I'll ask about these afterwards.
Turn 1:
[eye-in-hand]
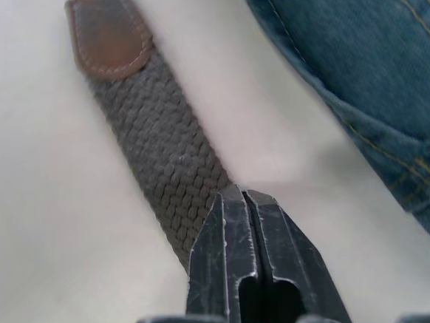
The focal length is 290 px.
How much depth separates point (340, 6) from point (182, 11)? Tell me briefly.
by 0.022 metres
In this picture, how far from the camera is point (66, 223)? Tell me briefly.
Estimated at 0.109 metres.
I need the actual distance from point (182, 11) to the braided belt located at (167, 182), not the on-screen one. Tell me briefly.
Just about 0.068 metres.
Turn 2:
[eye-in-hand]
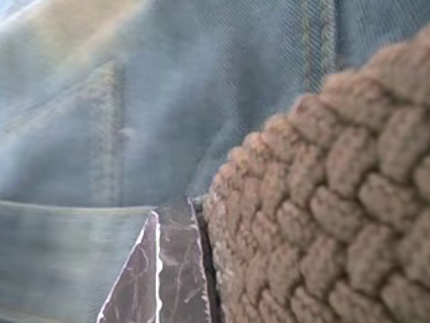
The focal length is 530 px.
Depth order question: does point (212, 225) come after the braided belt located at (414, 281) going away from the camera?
Yes
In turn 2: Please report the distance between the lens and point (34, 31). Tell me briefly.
Somewhere near 0.205 metres.
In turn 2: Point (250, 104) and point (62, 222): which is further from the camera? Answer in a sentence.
Point (62, 222) lies farther out.
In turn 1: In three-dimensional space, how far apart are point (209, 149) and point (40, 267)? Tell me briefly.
About 0.077 metres.
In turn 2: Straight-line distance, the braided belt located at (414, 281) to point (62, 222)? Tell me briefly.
Straight line: 0.130 metres.
